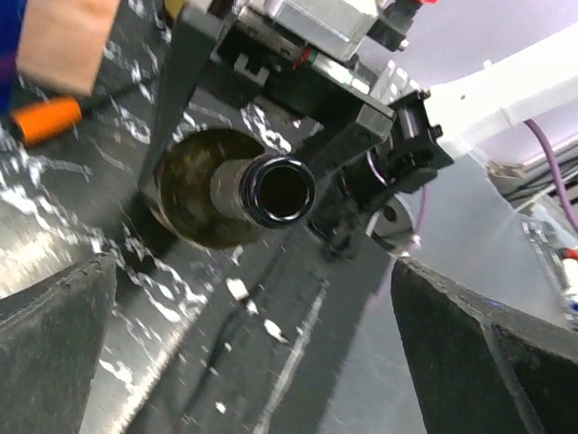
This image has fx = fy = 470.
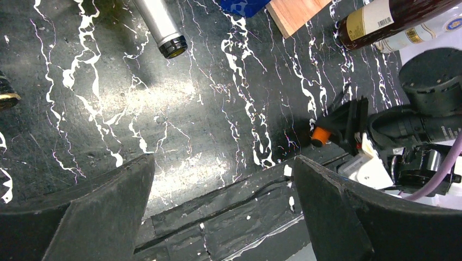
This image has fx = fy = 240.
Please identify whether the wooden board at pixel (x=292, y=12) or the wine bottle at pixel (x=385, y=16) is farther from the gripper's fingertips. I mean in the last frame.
wine bottle

